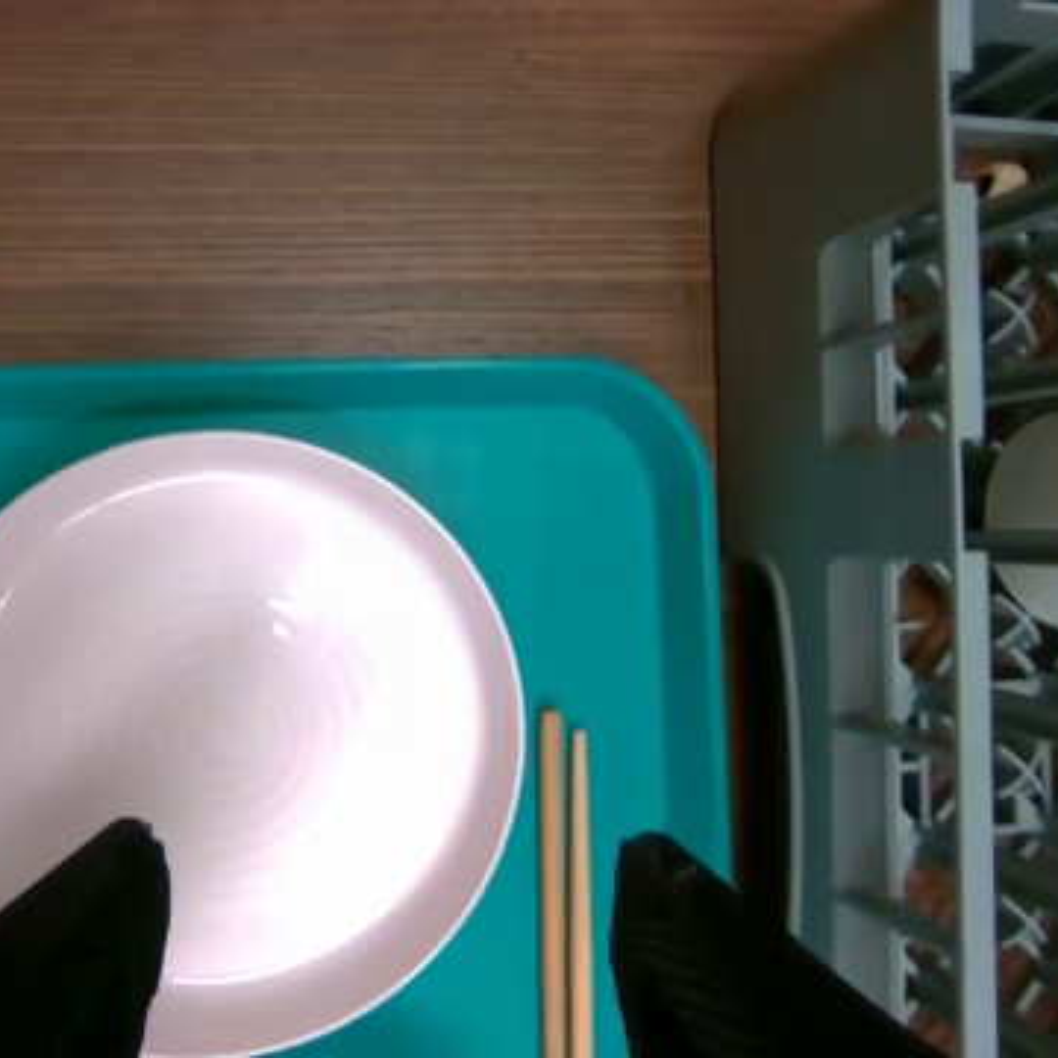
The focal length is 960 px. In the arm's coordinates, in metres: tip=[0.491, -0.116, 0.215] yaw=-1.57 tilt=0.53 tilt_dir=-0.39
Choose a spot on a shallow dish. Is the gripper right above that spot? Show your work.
Shallow dish: at (204, 709)
Where the gripper would land: (246, 656)
Error right in the image ≈ -0.013 m
Error up in the image ≈ -0.016 m
Image right, in the arm's axes = (cos(yaw), sin(yaw)) = (cos(-1.57), sin(-1.57)) = (0.001, -1.000)
Image up, in the arm's axes = (-sin(yaw), cos(yaw)) = (1.000, 0.001)
Move = error right × image right + error up × image up = -0.013 × (0.001, -1.000) + (-0.016) × (1.000, 0.001) = (-0.016, 0.013) m
Goal = tip + move = (0.491, -0.116) + (-0.016, 0.013) = (0.475, -0.103) m
Distance to move = √((-0.016)² + 0.013²) = 0.021 m
Lined up (within 0.02 m)? 0.021 ≥ 0.02, so no
